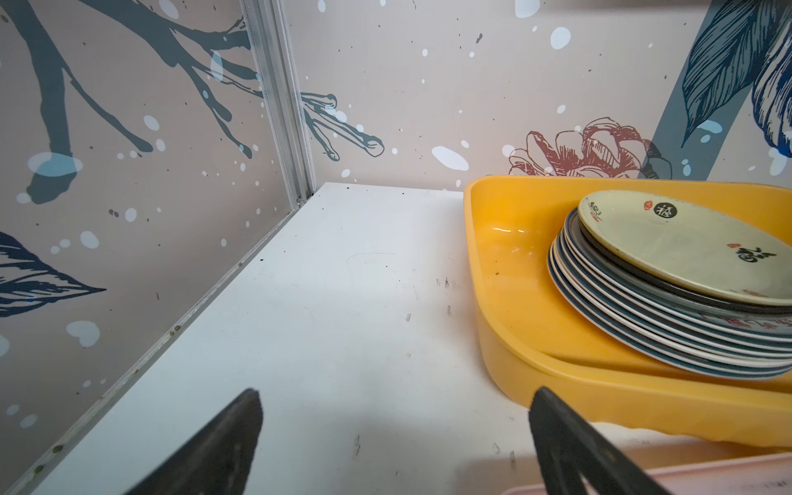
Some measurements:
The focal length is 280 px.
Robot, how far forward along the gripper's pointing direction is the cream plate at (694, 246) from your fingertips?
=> 0.149 meters.
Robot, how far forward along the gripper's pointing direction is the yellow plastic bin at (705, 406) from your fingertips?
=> 0.023 meters.
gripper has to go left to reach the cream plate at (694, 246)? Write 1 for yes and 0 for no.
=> 0
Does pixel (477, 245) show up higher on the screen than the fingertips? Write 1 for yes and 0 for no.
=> 1.
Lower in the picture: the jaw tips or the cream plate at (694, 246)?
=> The jaw tips.
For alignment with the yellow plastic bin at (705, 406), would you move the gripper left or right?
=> Right.
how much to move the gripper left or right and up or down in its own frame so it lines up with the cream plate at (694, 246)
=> 0.263 meters right, 0.024 meters down.
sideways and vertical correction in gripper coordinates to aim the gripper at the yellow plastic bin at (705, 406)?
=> 0.151 meters right, 0.039 meters down.
